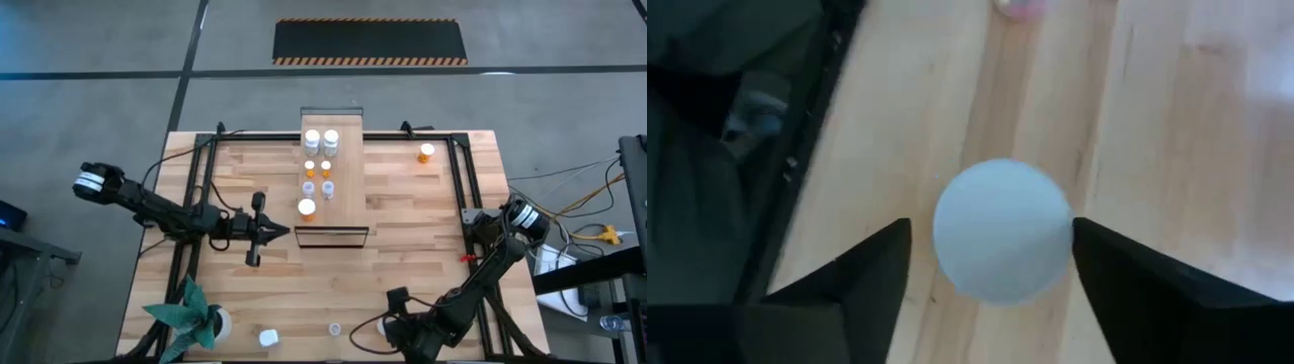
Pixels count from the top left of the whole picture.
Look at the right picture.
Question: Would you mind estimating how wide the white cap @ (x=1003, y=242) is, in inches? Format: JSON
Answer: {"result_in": 1.7}

